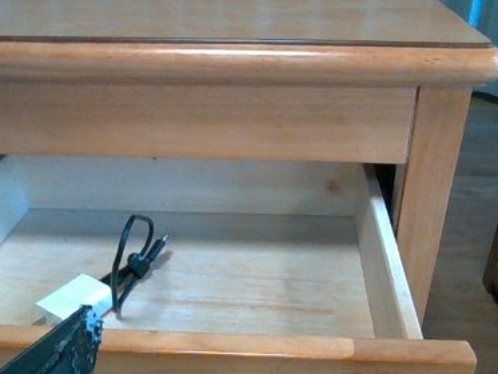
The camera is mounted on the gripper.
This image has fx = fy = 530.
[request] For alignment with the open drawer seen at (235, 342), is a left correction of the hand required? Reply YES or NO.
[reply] YES
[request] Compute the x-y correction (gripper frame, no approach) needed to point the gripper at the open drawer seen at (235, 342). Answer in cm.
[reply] left by 2.1; down by 11.3
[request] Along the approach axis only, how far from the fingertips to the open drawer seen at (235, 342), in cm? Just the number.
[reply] 10.6
